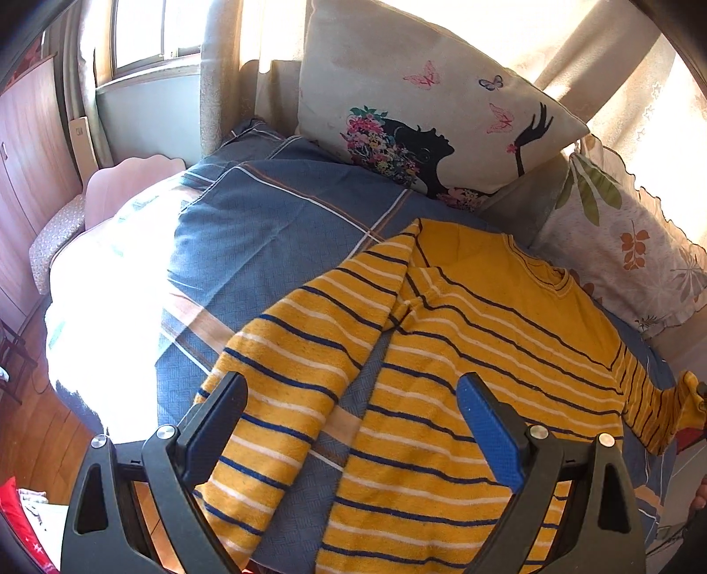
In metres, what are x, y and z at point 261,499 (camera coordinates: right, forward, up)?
(-0.060, 0.137, -0.134)

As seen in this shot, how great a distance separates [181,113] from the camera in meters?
0.557

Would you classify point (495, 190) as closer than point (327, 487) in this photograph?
No

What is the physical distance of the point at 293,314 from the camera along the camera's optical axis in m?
0.237

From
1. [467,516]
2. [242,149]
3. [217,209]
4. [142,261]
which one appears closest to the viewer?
[467,516]

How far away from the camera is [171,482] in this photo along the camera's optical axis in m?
0.045

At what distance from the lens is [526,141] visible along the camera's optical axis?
241 millimetres

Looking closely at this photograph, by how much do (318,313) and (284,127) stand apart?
1.484 ft

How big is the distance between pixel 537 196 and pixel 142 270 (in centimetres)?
59.9

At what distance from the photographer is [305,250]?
30.6 cm

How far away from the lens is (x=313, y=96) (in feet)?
1.033

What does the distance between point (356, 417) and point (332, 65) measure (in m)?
0.401

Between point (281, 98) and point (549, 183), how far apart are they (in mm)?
525

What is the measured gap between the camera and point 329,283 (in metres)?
0.262

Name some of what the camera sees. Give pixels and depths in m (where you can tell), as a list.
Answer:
- yellow sweater [464,318]: 0.273 m
- blue plaid bed sheet [248,238]: 0.303 m
- leaf-print pillow [627,247]

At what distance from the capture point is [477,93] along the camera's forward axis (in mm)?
219

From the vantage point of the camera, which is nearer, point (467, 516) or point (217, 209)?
point (467, 516)

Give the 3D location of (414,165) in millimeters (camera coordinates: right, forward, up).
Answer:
(88, 347, 188)
